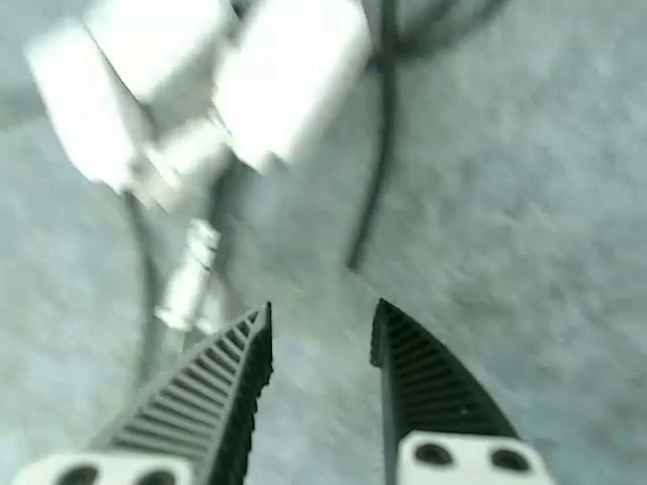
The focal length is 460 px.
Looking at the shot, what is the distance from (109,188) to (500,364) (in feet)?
0.572

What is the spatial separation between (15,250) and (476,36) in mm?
225

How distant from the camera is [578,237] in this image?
0.140m

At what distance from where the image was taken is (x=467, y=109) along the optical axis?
0.506 feet

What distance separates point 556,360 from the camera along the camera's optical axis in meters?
0.140

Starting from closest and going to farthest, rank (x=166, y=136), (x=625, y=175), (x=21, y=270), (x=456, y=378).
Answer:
(x=456, y=378) → (x=625, y=175) → (x=166, y=136) → (x=21, y=270)

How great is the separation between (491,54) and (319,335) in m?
0.113

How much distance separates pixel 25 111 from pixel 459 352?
0.230 metres

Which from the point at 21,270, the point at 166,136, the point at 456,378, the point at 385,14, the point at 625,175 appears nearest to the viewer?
the point at 456,378

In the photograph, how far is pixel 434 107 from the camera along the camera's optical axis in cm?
15.8

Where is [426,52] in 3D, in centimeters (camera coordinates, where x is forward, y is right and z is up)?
(15.9, 3.6, 6.6)

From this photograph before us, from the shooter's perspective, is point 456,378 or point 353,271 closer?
point 456,378

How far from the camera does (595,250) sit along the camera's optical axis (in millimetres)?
139

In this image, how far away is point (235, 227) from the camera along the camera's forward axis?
18.2 cm

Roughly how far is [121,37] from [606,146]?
17.3 centimetres

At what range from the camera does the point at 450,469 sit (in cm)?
7.0

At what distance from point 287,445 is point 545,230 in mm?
116

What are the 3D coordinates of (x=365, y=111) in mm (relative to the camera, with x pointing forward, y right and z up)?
(166, 16, 48)

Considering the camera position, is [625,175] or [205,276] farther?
[205,276]

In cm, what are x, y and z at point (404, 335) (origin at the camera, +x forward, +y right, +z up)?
(10.8, 2.0, -2.2)

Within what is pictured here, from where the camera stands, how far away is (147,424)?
81mm

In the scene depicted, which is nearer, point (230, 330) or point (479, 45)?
point (230, 330)

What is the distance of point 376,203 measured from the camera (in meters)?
0.163
